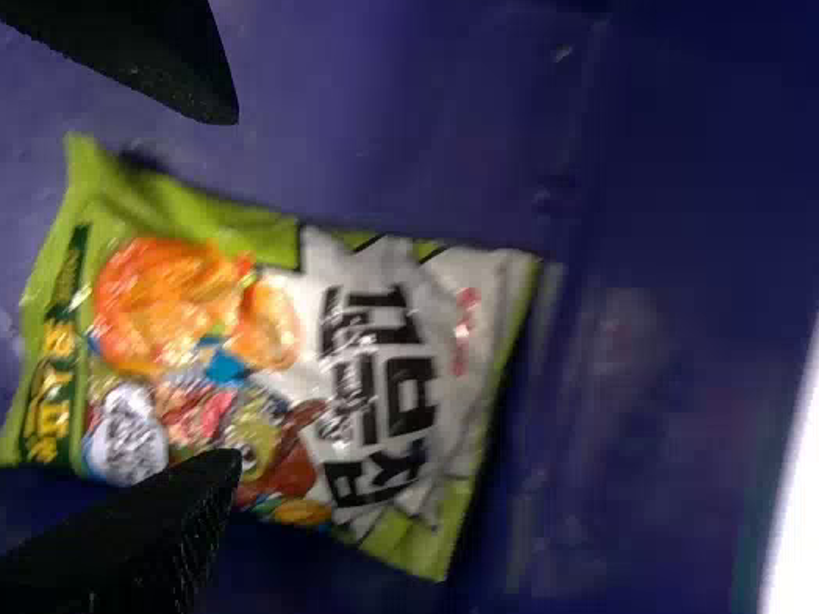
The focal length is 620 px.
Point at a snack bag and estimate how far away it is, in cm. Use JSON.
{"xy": [374, 399], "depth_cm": 28.7}
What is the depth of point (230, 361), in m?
0.284
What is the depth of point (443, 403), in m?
0.296
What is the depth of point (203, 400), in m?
0.282
